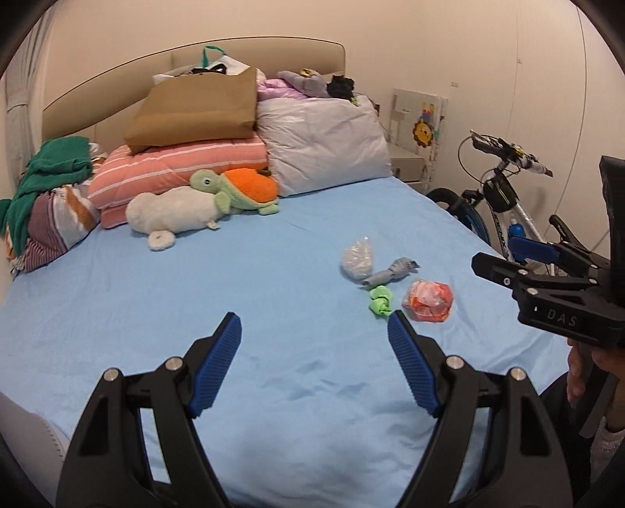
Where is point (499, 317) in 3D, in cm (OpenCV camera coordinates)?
(38.2, 13.1, 37.7)

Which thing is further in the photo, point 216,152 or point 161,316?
point 216,152

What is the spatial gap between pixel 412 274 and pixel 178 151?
701 mm

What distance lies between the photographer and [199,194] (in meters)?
0.558

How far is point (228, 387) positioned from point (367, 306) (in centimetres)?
26.5

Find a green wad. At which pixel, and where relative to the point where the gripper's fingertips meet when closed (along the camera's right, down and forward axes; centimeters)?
[380, 300], offset (11.2, 4.3, 26.1)

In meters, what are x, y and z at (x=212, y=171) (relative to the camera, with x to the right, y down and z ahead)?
(-0.279, -0.225, 0.589)

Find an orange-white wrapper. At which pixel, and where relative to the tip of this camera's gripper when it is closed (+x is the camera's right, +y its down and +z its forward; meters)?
[429,300], offset (0.193, 0.043, 0.235)

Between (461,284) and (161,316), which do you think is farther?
(461,284)

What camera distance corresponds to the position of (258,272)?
1.532ft

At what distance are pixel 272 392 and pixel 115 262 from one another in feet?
1.703

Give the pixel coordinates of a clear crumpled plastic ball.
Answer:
[357,259]

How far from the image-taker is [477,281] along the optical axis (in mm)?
459

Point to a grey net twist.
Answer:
(390,272)

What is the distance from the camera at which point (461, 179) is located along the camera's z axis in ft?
3.906

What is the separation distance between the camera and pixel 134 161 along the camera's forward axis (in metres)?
0.535

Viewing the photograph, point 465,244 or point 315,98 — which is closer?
point 465,244

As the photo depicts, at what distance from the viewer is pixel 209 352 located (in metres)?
0.081

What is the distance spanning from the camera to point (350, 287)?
1.462ft

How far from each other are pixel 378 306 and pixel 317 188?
18.63 inches

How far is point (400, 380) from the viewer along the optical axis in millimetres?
300
